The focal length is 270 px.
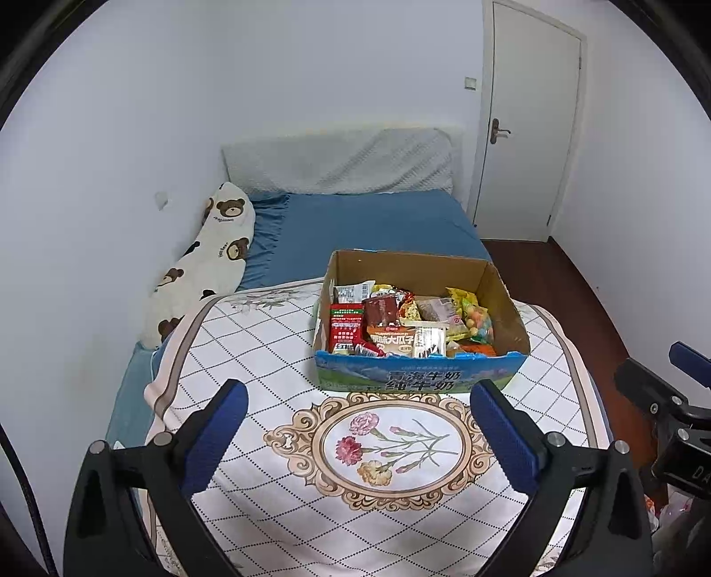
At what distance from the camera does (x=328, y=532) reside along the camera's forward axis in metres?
0.302

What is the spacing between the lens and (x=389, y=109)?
1.385 m

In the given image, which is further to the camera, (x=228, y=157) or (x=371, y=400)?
(x=228, y=157)

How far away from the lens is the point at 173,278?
1018mm

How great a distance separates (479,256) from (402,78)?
116.4cm

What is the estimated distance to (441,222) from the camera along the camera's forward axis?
4.661ft

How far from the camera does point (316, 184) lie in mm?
1658

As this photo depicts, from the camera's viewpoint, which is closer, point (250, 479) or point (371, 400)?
point (250, 479)

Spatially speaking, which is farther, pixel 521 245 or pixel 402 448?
pixel 521 245

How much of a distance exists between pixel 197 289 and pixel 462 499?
1151mm

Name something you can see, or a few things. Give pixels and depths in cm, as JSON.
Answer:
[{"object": "cardboard box", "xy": [420, 377], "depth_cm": 39.8}, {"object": "bear pillow", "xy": [209, 258], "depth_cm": 116.7}, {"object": "blue bed", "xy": [369, 227], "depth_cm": 140.7}, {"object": "closed door", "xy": [529, 133], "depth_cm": 137.9}]

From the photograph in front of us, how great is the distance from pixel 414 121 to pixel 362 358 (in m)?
1.655

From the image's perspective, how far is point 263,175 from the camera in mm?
1599

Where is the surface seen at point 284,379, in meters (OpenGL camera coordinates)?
(-0.123, -0.136, -0.446)

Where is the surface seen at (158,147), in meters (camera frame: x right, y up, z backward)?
(-0.919, 0.715, -0.874)

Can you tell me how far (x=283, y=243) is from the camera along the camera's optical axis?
4.425 ft

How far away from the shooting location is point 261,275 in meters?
1.205

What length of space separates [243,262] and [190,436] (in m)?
1.292
